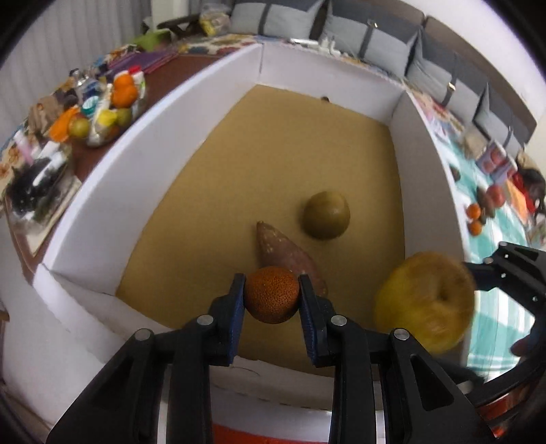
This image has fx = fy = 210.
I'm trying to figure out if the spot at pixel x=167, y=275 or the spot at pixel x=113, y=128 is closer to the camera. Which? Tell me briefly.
the spot at pixel x=167, y=275
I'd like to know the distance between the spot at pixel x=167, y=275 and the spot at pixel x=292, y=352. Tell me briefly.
Roughly 13.6 centimetres in a straight line.
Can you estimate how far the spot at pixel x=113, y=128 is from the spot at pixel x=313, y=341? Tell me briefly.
Best guess: 52.0 centimetres.
